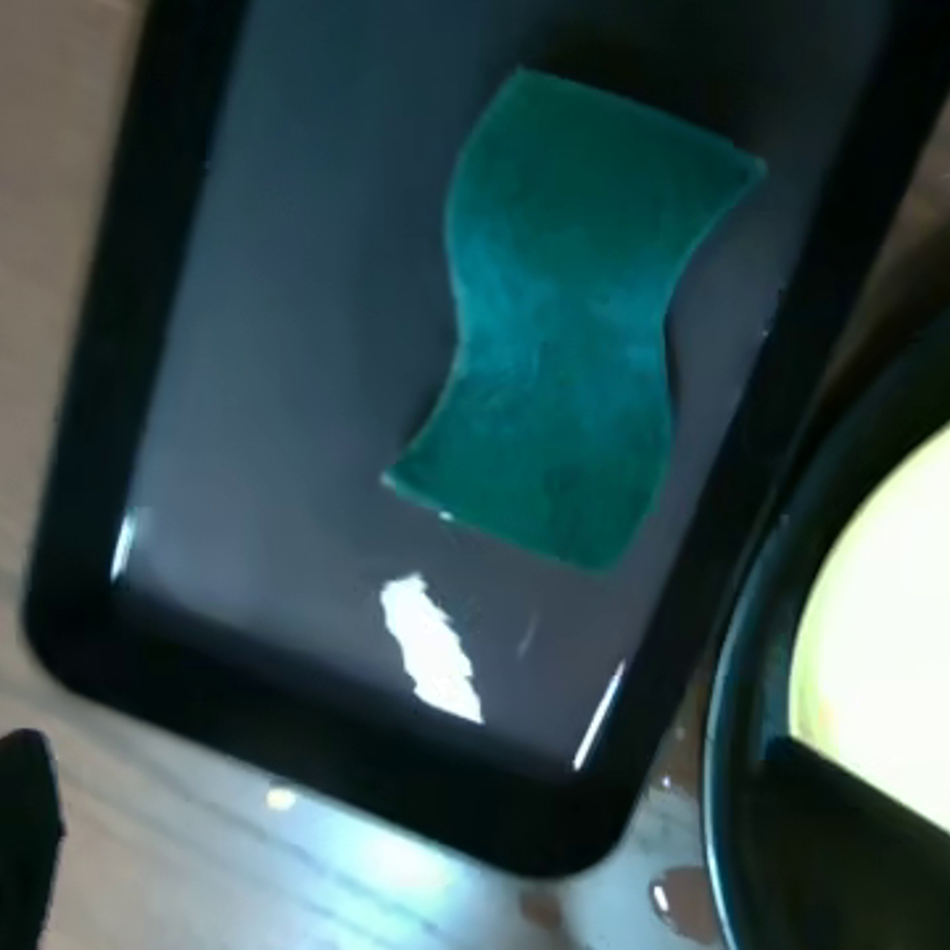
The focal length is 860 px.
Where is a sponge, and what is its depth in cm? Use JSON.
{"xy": [597, 186], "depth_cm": 21.0}
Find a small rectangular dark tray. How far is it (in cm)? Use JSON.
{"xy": [228, 539], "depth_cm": 28.2}
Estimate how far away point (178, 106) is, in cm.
23.7
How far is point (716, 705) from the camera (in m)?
0.24
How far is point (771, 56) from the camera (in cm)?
22.2
